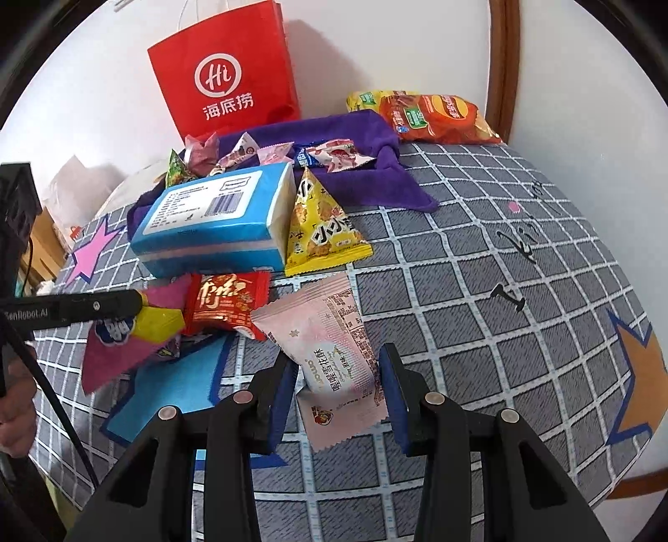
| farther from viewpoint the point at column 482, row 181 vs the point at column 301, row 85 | point at column 301, row 85 |
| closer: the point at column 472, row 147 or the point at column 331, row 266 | point at column 331, row 266 |
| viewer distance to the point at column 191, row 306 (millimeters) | 176 |
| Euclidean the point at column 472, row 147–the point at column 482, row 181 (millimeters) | 111 |
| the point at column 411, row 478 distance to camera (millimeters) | 110 |
